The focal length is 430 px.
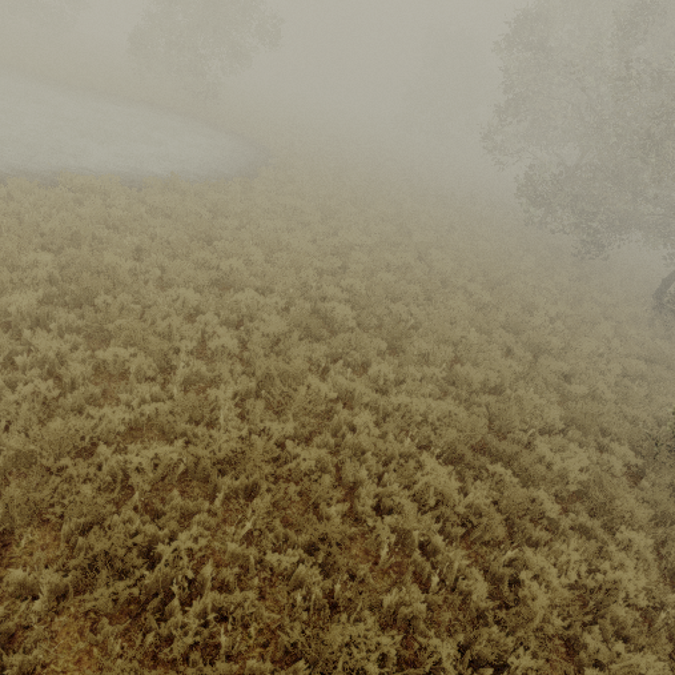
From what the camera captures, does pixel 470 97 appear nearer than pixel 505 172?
Yes

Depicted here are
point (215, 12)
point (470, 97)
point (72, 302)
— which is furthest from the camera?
point (470, 97)

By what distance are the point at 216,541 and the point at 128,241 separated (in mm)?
7217

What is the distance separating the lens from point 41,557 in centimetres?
440

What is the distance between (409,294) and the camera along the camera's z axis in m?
11.9

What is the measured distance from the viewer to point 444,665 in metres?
4.42

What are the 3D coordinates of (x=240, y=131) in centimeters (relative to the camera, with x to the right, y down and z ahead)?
(-599, -1286, 2599)

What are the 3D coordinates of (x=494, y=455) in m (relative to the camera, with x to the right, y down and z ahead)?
(2.85, 2.12, 7.75)

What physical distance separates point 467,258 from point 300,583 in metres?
14.2

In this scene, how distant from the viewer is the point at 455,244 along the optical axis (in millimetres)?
18033

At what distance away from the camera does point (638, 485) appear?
7.97 metres

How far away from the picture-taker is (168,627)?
4108 mm

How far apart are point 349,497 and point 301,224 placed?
10685 mm

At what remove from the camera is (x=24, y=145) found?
45.4 ft

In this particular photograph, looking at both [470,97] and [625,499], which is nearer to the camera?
[625,499]

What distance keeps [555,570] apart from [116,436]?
5755 millimetres

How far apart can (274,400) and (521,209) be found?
2986cm

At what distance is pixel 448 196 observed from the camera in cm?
2687

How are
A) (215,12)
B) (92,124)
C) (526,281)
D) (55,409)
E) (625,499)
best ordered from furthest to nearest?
(215,12)
(92,124)
(526,281)
(625,499)
(55,409)

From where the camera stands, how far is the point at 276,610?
4.66m

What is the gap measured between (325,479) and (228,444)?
53.3 inches

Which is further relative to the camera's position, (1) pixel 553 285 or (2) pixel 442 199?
(2) pixel 442 199
